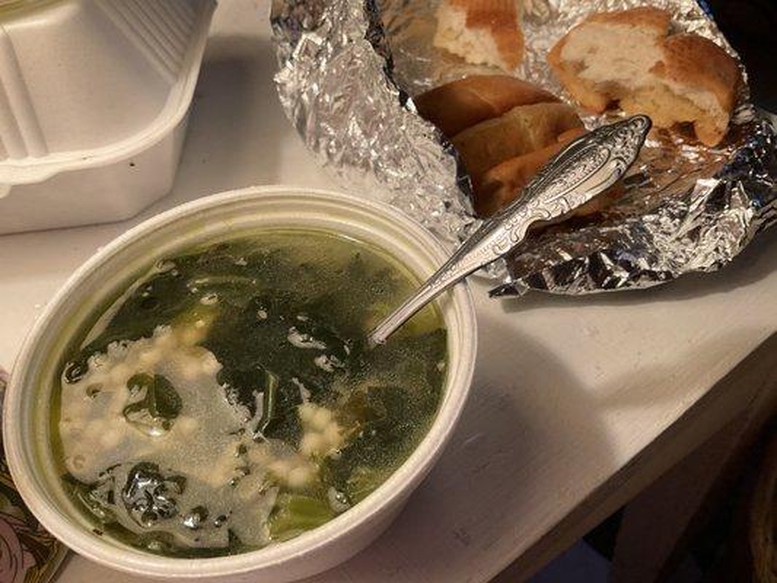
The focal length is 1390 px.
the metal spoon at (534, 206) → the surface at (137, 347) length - 12 cm.
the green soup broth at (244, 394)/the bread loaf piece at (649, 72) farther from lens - The bread loaf piece.
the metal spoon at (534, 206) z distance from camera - 39 cm.
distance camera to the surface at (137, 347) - 38 cm.
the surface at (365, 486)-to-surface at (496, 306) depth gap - 9 cm.
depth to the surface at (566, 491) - 40 cm.
